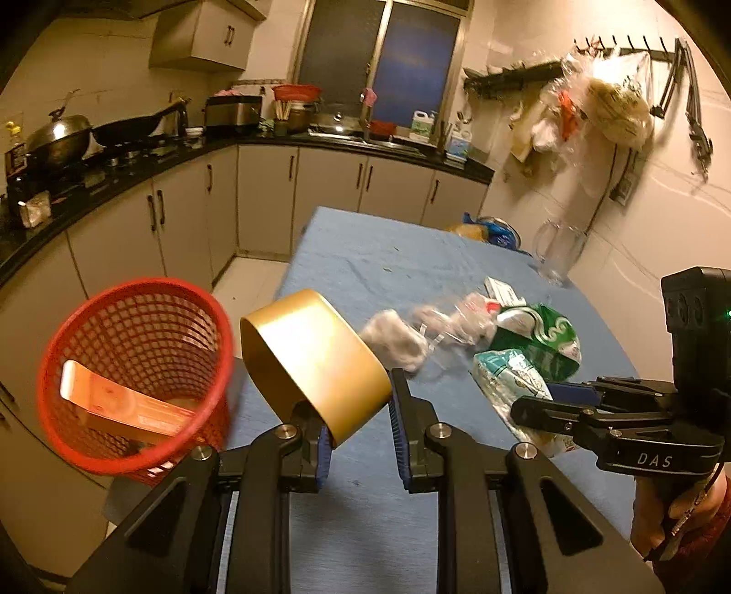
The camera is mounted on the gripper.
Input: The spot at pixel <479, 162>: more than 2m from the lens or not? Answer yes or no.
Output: no
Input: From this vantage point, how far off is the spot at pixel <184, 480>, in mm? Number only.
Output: 53
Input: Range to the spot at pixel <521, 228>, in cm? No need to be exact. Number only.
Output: 108
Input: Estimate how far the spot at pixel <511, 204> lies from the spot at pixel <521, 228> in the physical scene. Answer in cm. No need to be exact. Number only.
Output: 18
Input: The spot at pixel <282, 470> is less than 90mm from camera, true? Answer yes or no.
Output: yes
